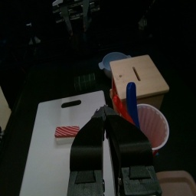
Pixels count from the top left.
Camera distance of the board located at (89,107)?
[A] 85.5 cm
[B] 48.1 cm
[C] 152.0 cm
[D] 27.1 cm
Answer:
B
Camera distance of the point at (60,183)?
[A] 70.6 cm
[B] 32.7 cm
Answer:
B
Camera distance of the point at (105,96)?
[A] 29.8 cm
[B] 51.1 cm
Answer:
B
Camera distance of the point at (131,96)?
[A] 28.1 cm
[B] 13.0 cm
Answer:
A
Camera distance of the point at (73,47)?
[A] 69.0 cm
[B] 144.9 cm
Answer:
A
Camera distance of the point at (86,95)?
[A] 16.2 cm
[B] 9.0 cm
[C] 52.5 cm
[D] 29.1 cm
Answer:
C
